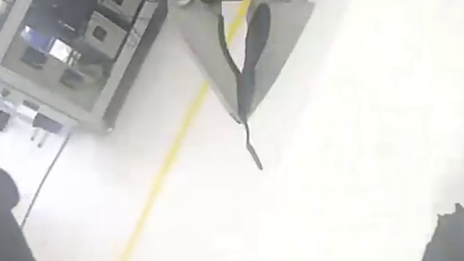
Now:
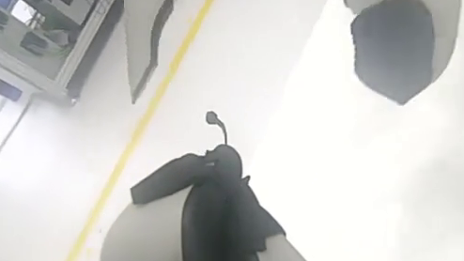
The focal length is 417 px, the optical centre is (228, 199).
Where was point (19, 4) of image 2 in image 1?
[56, 43]
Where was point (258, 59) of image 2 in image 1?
[284, 77]
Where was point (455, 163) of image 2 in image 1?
out of view
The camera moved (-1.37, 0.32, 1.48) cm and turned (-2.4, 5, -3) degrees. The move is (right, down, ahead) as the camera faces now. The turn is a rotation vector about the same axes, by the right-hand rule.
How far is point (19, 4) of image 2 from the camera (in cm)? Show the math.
Match in image 1: (56, 43)
Lens distortion: small
Corrected for the turn = (56, 43) rotated by (2.4, -5, 3) degrees = (18, 5)
Disparity in x = 18 - 19 = -1 px, too small to triangulate
Depth by eye ~ 284.1 cm
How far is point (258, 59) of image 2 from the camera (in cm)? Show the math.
Match in image 1: (284, 77)
Lens distortion: small
Corrected for the turn = (284, 77) rotated by (2.4, -5, 3) degrees = (255, 61)
Disparity in x = 255 - 258 = -3 px, too small to triangulate
Depth by eye ~ 166.4 cm
